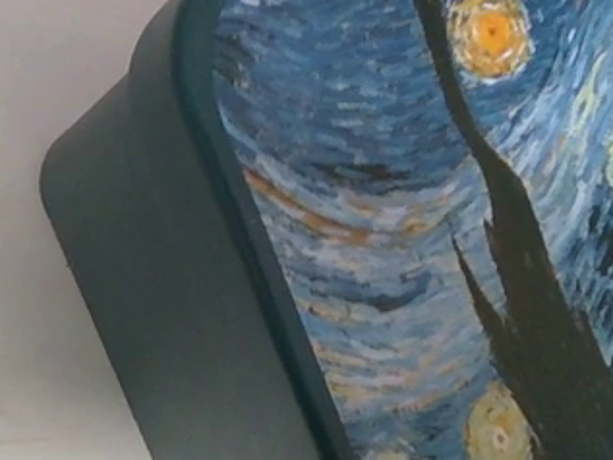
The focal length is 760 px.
The range from the camera to pixel (467,138) is 0.096 metres.
The range from the camera to pixel (509,408) is 0.093 metres.
The range from the camera to pixel (281,201) is 0.082 metres.
The range from the camera to pixel (279,331) is 0.079 metres.
The range from the camera to pixel (389,55) is 0.091 metres.
The range from the camera to pixel (122,200) is 0.101 metres.
The distance from the camera to pixel (60,14) comes out to 0.141 metres.
